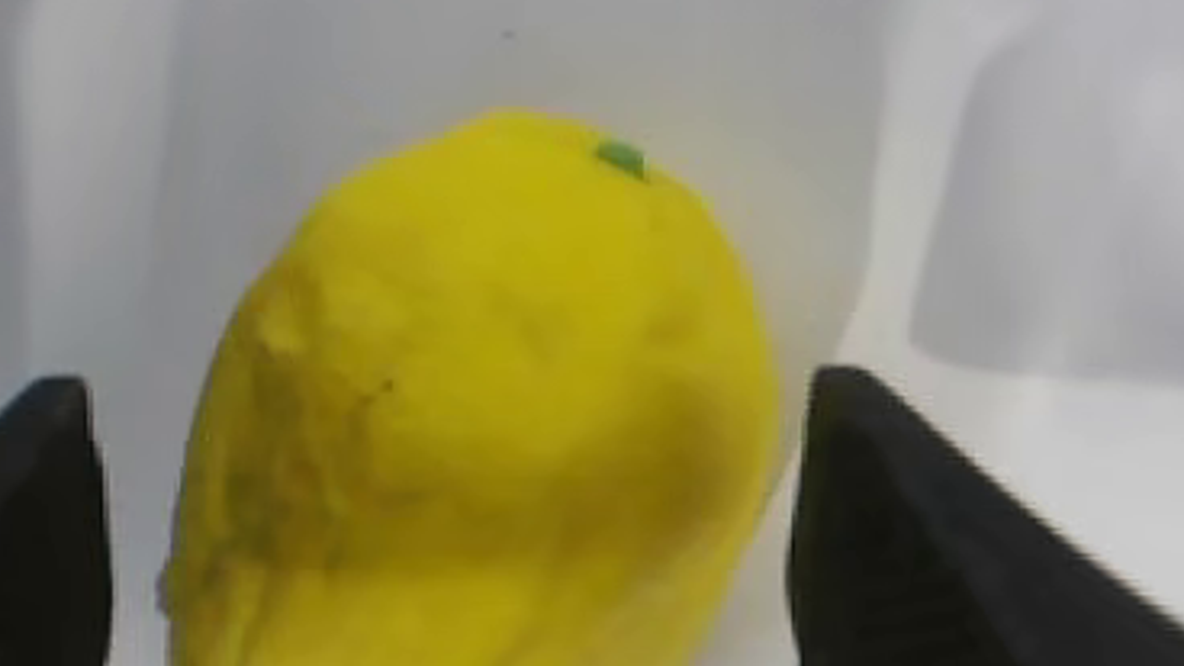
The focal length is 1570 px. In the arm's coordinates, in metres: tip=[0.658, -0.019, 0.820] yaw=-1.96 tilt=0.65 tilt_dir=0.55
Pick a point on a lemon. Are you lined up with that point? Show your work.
Lemon: pixel (471, 481)
Spot straight below the gripper: (447, 477)
Error right in the picture: about 0.001 m
Error up in the picture: about -0.001 m
Picture right, in the arm's axes = (cos(yaw), sin(yaw)) = (cos(-1.96), sin(-1.96)) = (-0.379, -0.925)
Picture up, in the arm's axes = (-sin(yaw), cos(yaw)) = (0.925, -0.379)
Move = error right * picture right + error up * picture up = 0.001 * (-0.379, -0.925) + (-0.001) * (0.925, -0.379) = (-0.001, -0.001) m
Target = tip + move = (0.658, -0.019) + (-0.001, -0.001) = (0.657, -0.020) m
Distance to move = sqrt((-0.001)^2 + (-0.001)^2) = 0.001 m
Lined up (within 0.02 m)? 0.001 < 0.02, so yes
